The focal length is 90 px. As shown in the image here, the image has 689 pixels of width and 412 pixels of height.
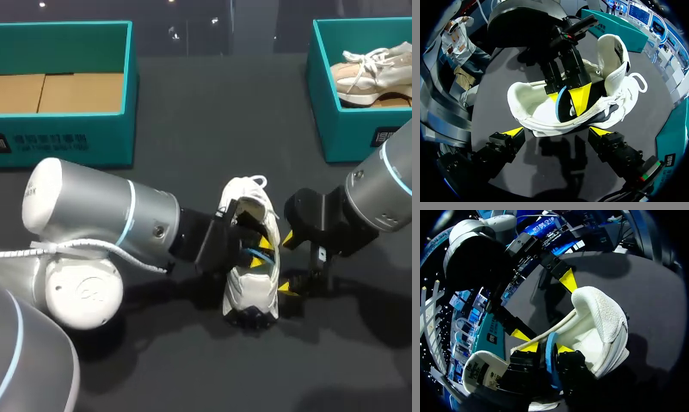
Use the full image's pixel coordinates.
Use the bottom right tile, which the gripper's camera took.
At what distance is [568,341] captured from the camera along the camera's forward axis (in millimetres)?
125

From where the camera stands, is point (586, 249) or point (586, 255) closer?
point (586, 255)

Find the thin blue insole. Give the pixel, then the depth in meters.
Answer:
(551, 357), 0.079 meters

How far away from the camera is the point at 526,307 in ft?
1.353

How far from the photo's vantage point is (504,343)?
0.388m

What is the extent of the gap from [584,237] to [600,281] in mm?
3088

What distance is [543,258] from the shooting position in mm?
91

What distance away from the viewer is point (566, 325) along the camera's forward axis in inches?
4.25

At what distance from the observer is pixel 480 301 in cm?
438.1

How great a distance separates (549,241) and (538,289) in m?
2.282

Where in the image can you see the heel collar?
(601, 311)

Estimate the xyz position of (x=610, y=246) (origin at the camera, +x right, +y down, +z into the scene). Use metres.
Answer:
(1.308, -1.441, 1.252)

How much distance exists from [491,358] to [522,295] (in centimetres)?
53.0

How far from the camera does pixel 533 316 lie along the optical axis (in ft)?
1.077

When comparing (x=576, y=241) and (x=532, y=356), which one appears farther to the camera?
(x=576, y=241)

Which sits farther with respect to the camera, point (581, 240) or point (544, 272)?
point (581, 240)

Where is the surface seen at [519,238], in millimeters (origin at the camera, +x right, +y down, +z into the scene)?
(-37, -85, 74)

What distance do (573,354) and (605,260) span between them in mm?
308

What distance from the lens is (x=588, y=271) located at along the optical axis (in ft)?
0.839
